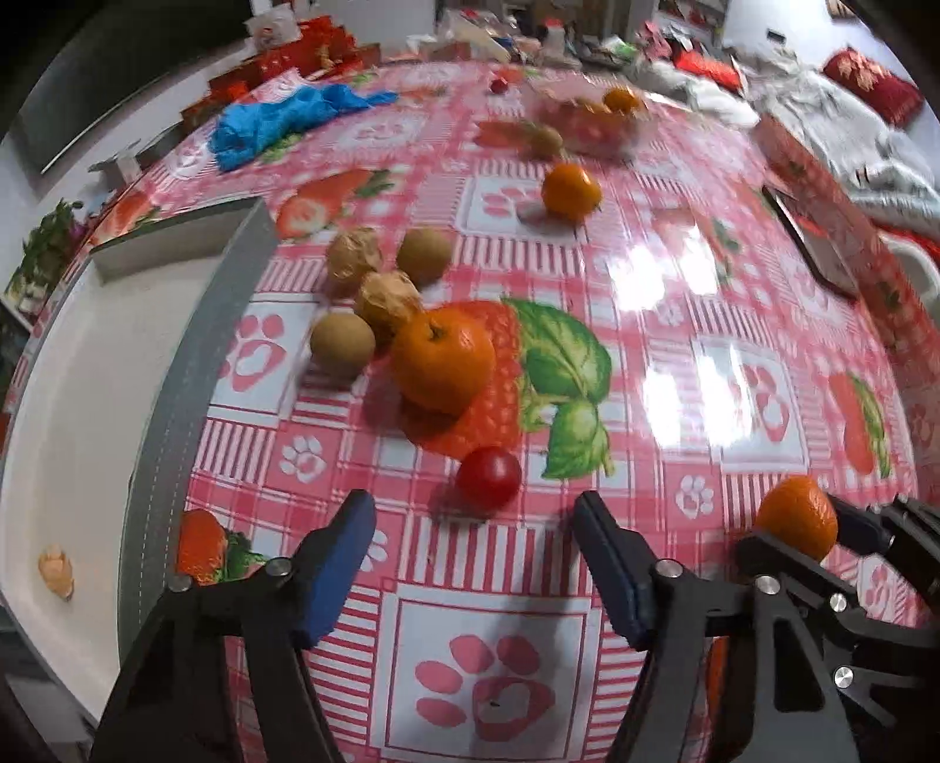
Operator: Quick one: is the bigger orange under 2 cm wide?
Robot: no
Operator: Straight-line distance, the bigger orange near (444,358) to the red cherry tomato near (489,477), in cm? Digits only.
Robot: 4.0
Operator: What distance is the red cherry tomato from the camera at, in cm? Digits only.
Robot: 11.0
